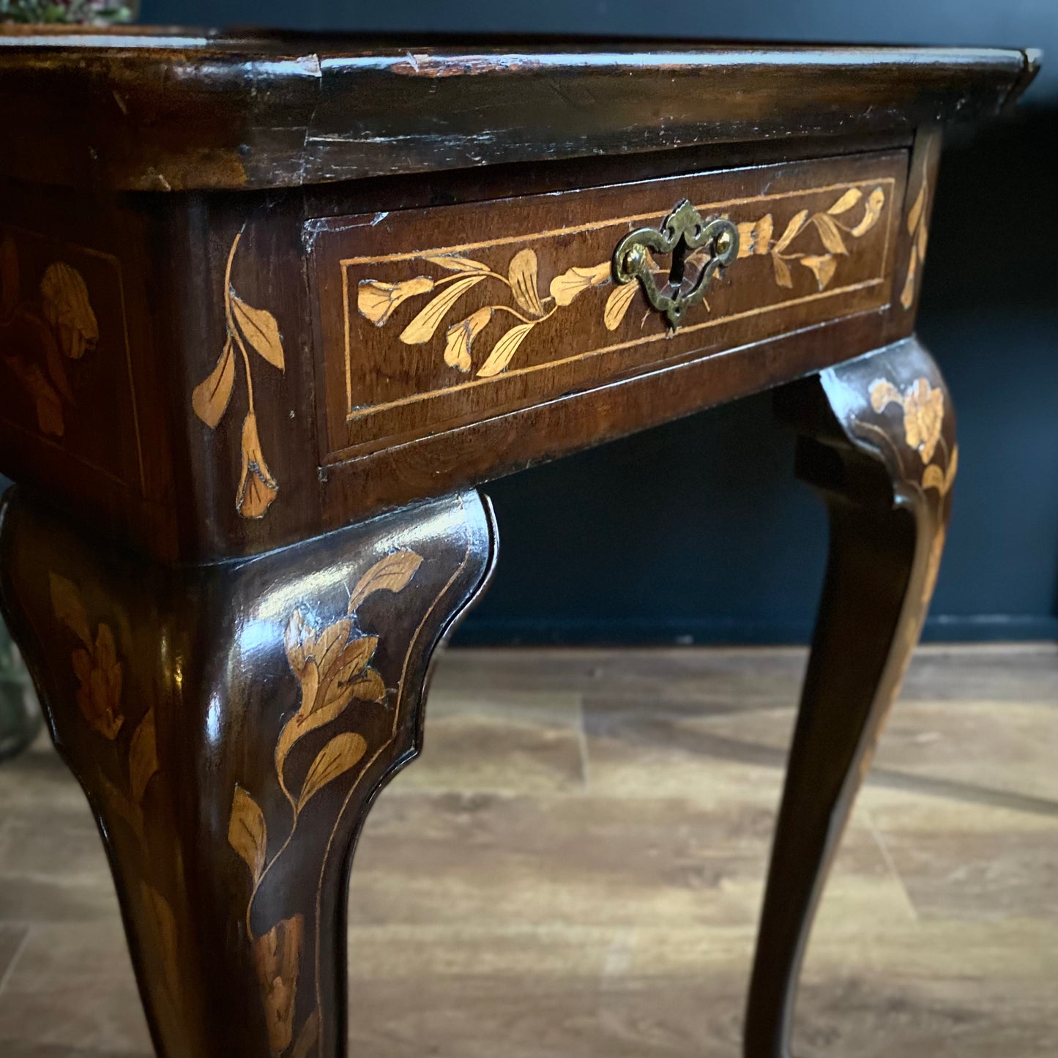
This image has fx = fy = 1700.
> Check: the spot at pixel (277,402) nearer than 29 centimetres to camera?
No
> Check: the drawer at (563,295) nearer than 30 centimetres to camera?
No
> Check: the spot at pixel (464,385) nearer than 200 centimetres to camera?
Yes
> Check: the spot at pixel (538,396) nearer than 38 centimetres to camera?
No
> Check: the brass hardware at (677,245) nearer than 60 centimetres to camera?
No
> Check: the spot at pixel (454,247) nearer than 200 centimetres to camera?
Yes
